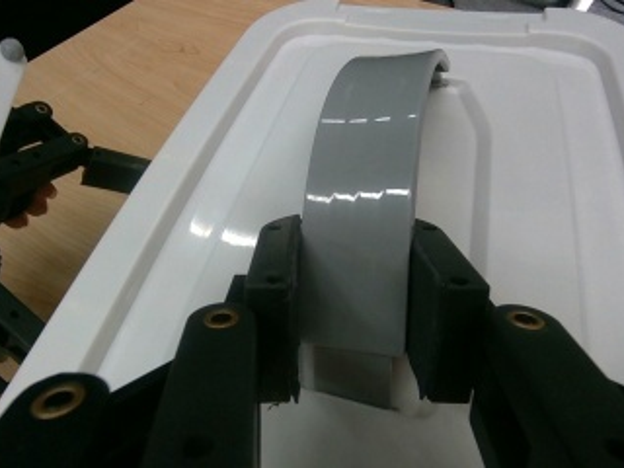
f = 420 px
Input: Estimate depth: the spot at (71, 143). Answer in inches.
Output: 7.8 in
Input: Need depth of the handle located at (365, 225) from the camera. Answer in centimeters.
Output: 9.0 cm
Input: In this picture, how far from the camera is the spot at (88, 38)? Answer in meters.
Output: 0.471 m
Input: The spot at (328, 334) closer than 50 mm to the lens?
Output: no
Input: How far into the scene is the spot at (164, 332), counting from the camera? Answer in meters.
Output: 0.105 m
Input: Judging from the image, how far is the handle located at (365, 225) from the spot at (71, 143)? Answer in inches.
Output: 6.7 in
